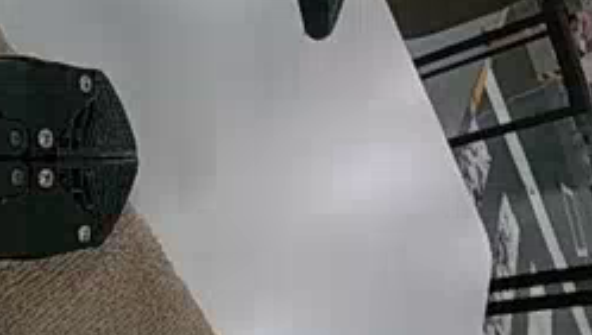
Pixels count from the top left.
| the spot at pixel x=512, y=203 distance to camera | 4.595 m |
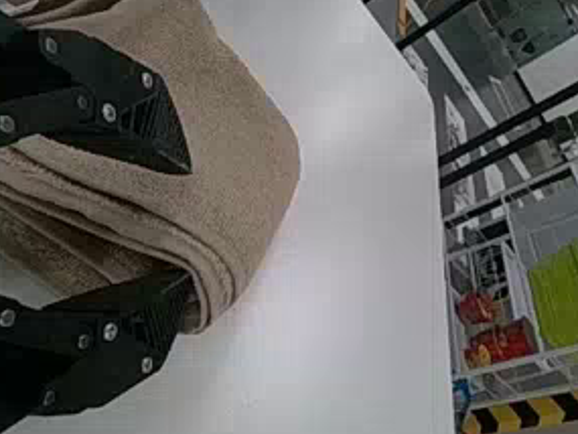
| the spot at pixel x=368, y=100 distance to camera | 0.585 m |
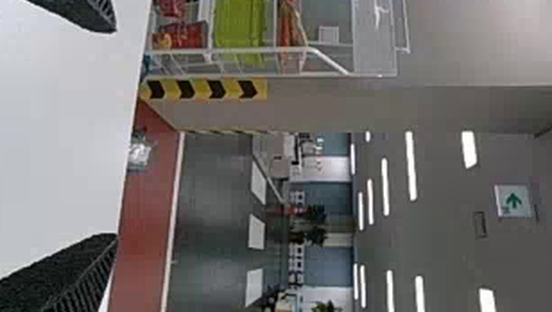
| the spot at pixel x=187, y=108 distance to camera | 2.640 m |
